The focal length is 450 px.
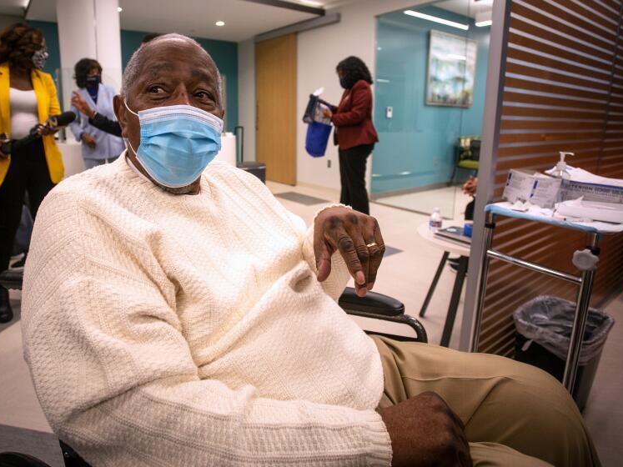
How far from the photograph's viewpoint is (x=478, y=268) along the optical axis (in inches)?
64.1

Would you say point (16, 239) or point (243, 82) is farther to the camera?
point (243, 82)

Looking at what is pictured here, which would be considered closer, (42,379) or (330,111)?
(42,379)

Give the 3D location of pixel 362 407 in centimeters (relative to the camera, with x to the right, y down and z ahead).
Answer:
(10, 33, 84)

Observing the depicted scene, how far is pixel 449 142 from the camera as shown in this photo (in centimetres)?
607

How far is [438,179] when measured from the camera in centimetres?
626

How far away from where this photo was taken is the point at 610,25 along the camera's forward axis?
217cm

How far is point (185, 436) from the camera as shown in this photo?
2.00 ft

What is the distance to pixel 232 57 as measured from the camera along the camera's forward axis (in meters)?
8.49

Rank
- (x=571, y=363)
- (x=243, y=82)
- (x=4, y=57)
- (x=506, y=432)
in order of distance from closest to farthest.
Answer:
(x=506, y=432), (x=571, y=363), (x=4, y=57), (x=243, y=82)

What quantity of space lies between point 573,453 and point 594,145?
1.92 meters

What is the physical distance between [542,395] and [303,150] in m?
6.38

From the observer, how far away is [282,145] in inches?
297

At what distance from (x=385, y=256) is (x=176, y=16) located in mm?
5173

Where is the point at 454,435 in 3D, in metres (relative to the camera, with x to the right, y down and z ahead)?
(0.22, 0.31, 0.68)

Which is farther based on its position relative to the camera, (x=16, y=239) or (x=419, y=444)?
(x=16, y=239)

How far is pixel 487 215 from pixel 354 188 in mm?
2702

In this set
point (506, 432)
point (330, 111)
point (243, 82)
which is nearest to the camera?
point (506, 432)

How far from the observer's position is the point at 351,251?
91 cm

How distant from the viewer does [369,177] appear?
5.93 m

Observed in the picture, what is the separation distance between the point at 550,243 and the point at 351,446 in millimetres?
1877

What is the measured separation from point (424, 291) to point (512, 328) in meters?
0.95

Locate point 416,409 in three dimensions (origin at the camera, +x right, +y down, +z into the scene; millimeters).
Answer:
(168, 282, 715)
